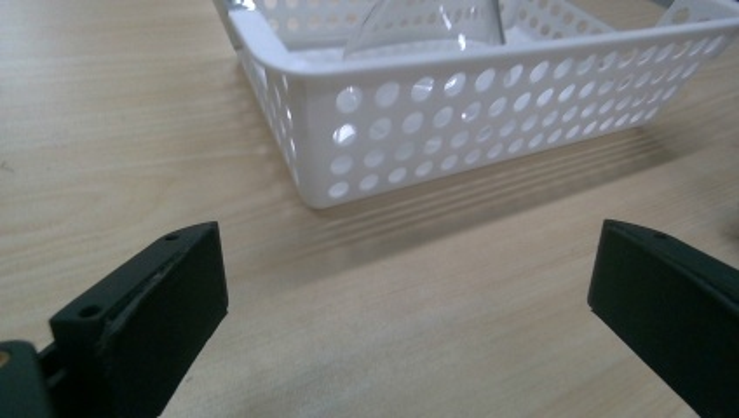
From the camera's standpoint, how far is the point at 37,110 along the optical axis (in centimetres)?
19.7

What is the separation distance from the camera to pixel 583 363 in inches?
5.43

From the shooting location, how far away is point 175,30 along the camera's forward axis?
268 millimetres

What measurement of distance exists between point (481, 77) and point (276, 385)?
0.426 feet

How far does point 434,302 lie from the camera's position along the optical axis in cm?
14.9

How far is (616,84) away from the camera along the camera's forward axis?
0.188 m

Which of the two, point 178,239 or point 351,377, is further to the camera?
point 351,377

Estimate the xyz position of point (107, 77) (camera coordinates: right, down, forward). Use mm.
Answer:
(-156, -78, 222)

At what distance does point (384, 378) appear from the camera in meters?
0.127

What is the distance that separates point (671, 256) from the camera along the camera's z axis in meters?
0.071

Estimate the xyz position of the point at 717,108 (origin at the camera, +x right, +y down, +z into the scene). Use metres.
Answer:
(0.265, -0.077, 0.286)

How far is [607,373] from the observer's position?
0.136 m

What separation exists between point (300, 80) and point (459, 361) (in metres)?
0.108

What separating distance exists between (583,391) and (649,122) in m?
0.215

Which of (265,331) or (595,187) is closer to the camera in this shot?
(265,331)

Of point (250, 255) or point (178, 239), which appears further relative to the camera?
point (250, 255)

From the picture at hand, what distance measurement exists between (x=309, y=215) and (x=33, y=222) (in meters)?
0.111

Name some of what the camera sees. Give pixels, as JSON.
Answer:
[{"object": "clear glass", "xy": [427, 23]}]
